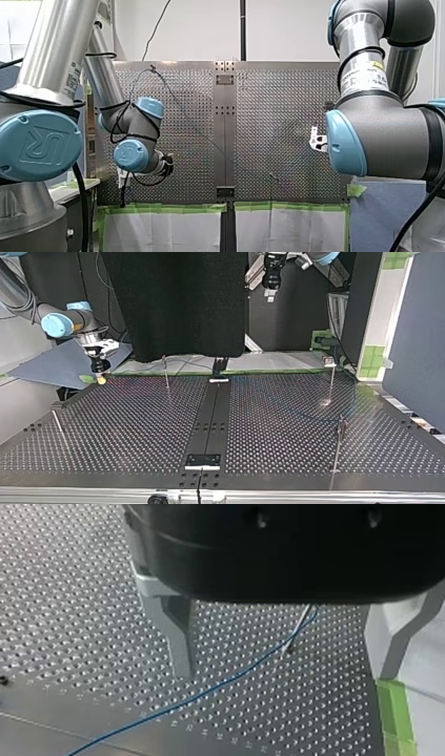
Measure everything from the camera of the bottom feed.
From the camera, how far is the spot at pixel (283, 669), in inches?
I'd say 29.9 inches.

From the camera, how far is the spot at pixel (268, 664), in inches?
I'd say 29.9 inches.

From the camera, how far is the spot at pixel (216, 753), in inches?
I'd say 24.4 inches.

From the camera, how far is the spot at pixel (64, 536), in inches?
I'd say 33.2 inches.

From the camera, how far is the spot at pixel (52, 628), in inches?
I'd say 27.3 inches.

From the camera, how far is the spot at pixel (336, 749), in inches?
I'd say 26.6 inches.

